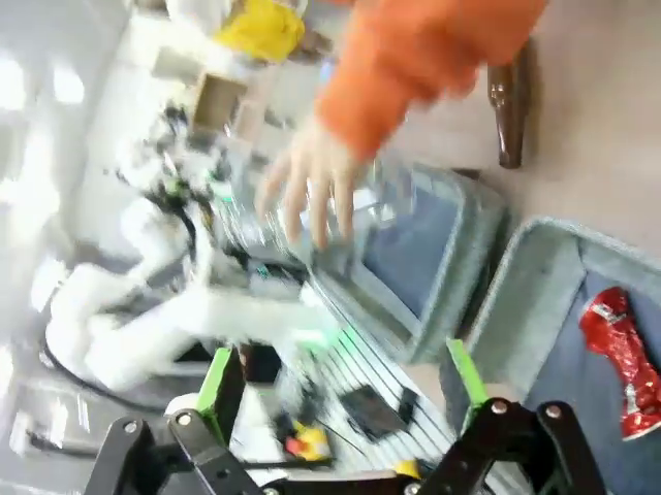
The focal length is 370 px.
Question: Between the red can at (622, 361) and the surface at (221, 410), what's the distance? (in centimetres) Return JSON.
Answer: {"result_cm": 28.6}

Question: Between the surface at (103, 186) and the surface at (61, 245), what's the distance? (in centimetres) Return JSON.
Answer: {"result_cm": 87.1}

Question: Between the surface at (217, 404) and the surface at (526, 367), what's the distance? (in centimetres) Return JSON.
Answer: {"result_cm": 33.4}

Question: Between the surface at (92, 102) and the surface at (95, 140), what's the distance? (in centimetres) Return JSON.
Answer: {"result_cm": 42.9}

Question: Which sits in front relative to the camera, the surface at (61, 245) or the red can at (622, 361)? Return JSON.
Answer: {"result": "red can at (622, 361)"}

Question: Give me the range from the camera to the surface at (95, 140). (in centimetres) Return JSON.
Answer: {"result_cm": 334.4}

